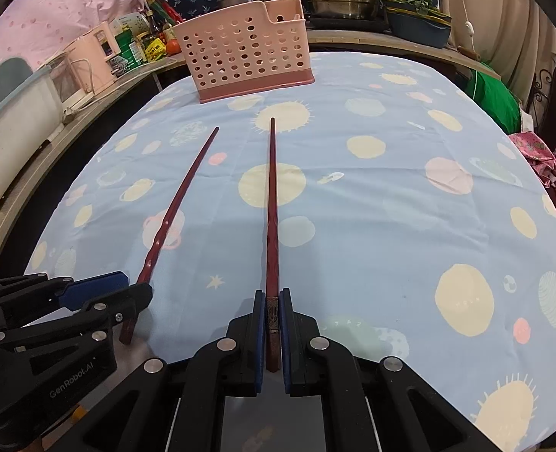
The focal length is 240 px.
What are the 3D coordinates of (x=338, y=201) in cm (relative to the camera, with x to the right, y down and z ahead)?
(4.2, -1.8, 16.2)

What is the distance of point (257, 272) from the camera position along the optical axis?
0.140m

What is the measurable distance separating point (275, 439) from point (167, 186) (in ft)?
0.723

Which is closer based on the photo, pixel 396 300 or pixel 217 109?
pixel 396 300

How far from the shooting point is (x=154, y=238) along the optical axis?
172 millimetres

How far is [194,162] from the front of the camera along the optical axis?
0.220 meters

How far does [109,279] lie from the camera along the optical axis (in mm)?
134

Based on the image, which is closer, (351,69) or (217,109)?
(217,109)

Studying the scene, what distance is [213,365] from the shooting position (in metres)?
0.061

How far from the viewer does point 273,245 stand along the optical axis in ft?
0.485

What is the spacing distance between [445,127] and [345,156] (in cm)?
14.4

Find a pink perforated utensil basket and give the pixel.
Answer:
[249,48]

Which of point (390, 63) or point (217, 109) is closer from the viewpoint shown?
point (217, 109)

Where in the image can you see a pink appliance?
(91, 59)

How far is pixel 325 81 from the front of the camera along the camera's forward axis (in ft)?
1.003

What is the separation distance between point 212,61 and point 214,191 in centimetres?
23.6

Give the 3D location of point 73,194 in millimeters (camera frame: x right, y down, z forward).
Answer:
(-312, -55, 261)

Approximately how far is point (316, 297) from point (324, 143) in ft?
0.464

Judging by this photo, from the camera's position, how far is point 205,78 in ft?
0.991
